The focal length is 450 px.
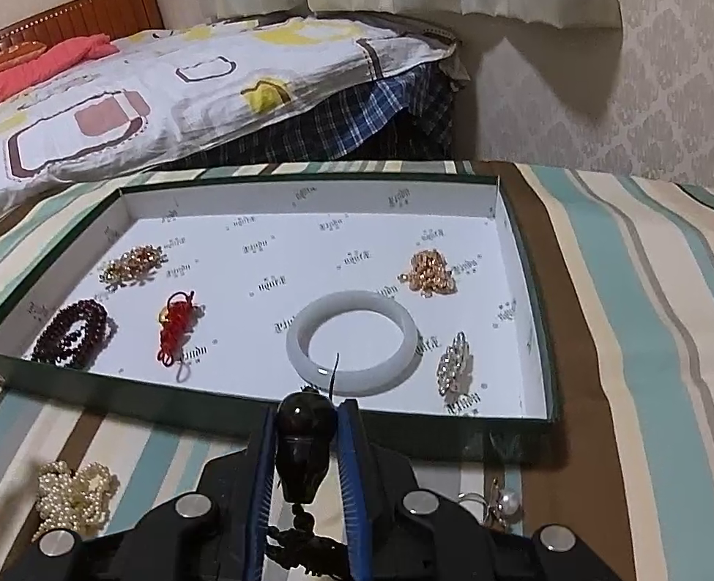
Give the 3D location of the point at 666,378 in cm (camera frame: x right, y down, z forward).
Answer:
(17.6, 4.6, 20.4)

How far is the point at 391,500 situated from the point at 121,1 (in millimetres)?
2895

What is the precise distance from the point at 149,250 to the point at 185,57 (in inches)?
30.14

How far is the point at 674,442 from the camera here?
0.573 ft

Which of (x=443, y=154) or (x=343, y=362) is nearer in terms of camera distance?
(x=343, y=362)

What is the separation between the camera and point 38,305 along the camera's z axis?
27.1cm

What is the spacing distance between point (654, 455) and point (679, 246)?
7.91 inches

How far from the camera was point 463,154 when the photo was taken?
3.489 ft

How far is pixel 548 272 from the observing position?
279 mm

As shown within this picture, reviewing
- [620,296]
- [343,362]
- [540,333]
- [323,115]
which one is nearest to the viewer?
[540,333]

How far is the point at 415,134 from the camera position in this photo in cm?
103.4

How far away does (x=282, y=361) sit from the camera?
237 millimetres

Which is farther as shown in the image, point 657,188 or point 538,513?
point 657,188

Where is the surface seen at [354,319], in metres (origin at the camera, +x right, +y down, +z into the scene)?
(-0.001, 0.017, 0.258)

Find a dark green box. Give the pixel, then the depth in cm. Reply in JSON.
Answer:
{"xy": [534, 313], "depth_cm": 21.3}

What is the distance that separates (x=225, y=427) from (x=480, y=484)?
0.117 metres

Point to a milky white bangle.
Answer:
(353, 343)

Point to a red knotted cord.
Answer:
(176, 327)

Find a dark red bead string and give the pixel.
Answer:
(71, 332)

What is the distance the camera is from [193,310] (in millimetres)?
274

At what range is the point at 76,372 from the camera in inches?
7.41

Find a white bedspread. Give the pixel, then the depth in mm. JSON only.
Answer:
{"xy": [99, 130], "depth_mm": 623}

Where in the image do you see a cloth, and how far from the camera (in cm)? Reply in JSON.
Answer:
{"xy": [685, 320], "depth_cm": 23.6}
